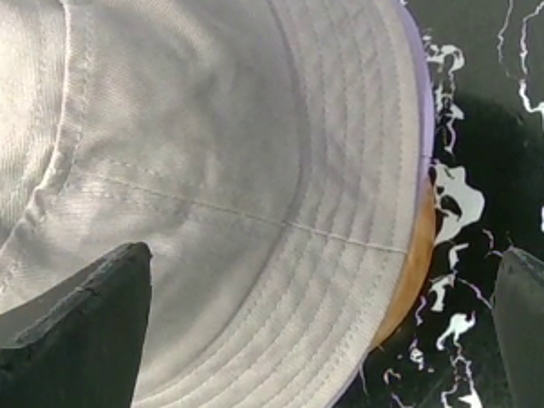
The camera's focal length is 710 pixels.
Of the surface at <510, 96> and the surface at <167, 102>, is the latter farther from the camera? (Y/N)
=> N.
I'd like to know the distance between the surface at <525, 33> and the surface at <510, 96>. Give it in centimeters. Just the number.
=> 3.4
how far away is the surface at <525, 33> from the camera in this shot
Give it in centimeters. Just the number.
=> 34.4
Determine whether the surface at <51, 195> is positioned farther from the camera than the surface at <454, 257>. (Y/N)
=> N.
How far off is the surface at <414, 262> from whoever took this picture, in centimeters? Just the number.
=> 34.1
